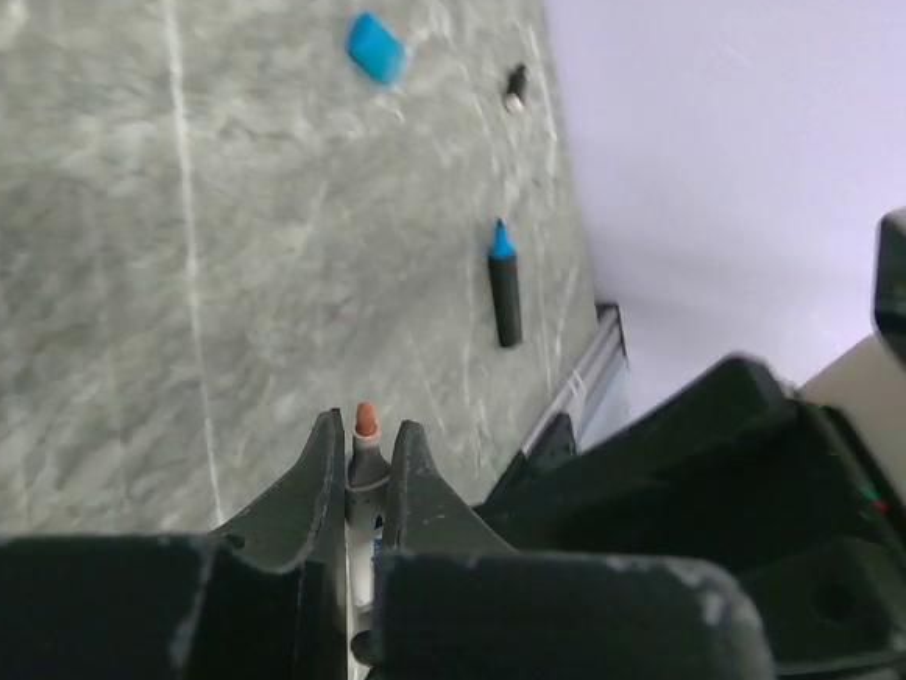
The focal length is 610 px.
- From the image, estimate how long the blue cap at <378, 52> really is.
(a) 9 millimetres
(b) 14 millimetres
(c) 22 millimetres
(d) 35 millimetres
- (d)
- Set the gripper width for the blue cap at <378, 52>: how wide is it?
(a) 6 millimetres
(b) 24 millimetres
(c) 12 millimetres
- (b)
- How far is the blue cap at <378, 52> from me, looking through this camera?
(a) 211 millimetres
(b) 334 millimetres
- (b)
